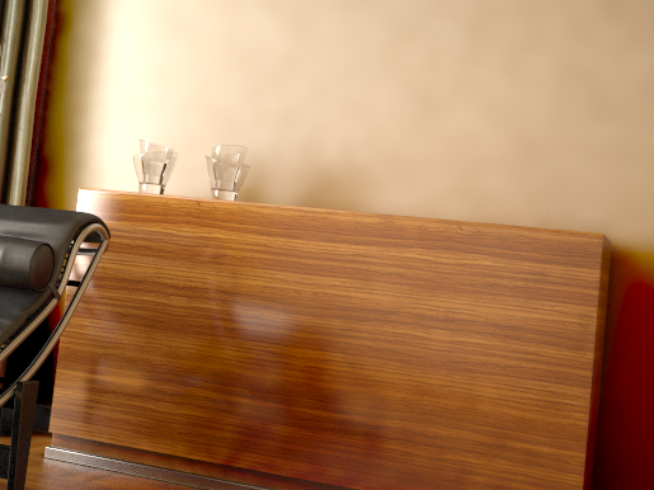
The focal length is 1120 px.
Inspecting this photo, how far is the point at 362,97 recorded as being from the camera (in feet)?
12.8

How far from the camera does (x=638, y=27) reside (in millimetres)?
3642

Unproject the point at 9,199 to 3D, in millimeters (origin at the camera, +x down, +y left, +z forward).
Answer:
(-161, 1153, 3994)

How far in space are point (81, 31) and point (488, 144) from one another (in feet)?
5.33

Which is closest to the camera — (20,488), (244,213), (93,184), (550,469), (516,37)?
(20,488)

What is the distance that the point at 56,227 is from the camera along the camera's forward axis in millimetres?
3053

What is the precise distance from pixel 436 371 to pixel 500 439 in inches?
10.1

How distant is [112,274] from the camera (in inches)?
143

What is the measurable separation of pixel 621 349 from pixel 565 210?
1.52 ft

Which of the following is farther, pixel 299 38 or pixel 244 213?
pixel 299 38

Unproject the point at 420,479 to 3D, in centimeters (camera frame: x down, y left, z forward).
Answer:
(67, -26, 332)

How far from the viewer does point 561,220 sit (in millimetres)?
3678

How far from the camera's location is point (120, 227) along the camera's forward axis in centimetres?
364

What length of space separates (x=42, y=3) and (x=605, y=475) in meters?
2.52

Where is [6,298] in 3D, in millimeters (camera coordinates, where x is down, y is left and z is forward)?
(144, 846, 2924)

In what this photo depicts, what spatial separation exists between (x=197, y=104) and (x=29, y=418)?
1568mm

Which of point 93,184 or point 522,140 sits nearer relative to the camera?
point 522,140

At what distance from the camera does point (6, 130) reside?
3.97 m

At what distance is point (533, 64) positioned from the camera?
12.2 feet

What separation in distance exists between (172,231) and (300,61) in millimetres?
822

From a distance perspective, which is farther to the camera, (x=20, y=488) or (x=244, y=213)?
(x=244, y=213)

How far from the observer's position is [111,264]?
12.0 feet

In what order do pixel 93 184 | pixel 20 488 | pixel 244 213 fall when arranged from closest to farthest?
pixel 20 488 → pixel 244 213 → pixel 93 184
